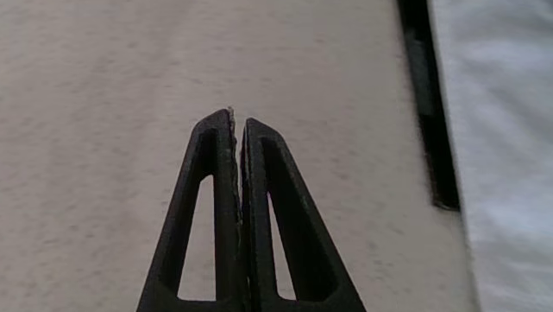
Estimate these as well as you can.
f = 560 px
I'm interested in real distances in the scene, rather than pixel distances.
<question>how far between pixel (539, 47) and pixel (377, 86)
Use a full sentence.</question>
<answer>The segment joining pixel (539, 47) and pixel (377, 86) has a length of 0.098 m.</answer>
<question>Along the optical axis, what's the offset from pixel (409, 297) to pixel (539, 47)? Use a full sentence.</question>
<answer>Taking pixel (409, 297) as the reference, pixel (539, 47) is farther away by 0.078 m.</answer>
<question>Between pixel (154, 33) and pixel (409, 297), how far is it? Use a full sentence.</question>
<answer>The distance of pixel (409, 297) from pixel (154, 33) is about 0.188 m.</answer>
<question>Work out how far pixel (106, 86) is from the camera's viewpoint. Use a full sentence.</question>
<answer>The z-distance from the camera to pixel (106, 86) is 0.285 m.</answer>
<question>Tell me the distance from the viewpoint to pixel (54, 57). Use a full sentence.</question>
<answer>Pixel (54, 57) has a depth from the camera of 0.288 m.</answer>
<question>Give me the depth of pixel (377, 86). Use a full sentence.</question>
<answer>The distance from the camera to pixel (377, 86) comes out to 0.318 m.</answer>
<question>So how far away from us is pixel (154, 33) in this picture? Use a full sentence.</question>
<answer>Pixel (154, 33) lies at roughly 0.308 m from the camera.</answer>
